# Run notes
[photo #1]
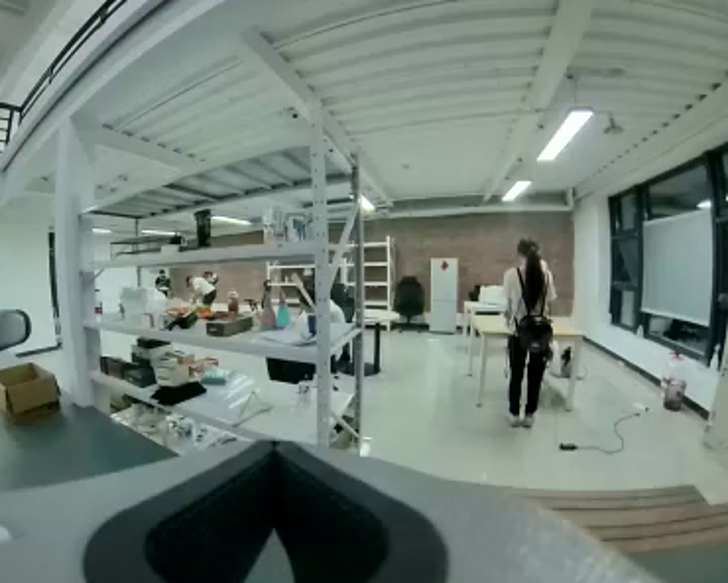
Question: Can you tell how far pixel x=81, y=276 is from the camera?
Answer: 5.0 feet

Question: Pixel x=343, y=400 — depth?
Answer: 5.4 feet

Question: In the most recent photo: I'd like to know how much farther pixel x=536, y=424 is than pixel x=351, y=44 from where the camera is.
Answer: 2.5 feet

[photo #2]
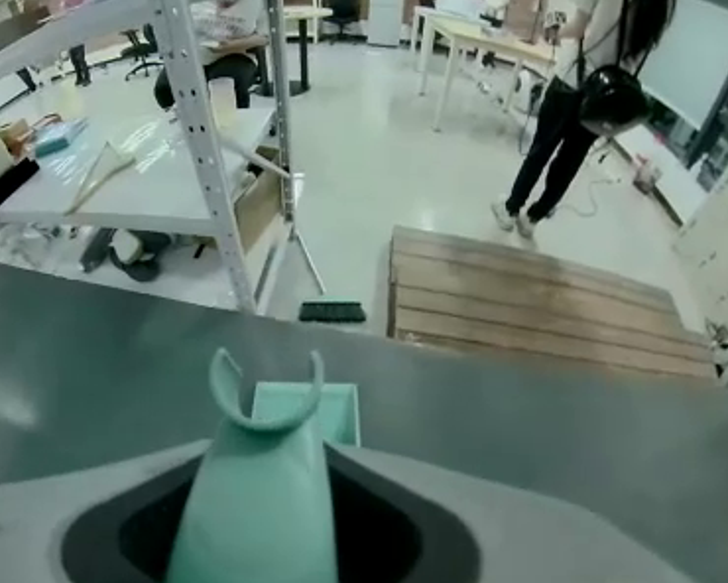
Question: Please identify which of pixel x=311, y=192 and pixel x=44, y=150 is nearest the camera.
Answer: pixel x=44, y=150

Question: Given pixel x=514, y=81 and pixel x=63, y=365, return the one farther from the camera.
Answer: pixel x=514, y=81

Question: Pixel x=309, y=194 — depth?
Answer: 5.2 feet

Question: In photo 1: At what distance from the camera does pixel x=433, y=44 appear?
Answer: 5.9 feet

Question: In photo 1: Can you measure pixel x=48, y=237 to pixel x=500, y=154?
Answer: 23.2 feet

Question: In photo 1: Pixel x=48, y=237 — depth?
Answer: 10.1 feet

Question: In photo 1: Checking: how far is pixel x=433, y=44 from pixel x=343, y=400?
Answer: 8.0 feet

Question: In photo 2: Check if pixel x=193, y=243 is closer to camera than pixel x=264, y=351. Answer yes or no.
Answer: no

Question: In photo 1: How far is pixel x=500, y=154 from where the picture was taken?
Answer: 12.9 feet

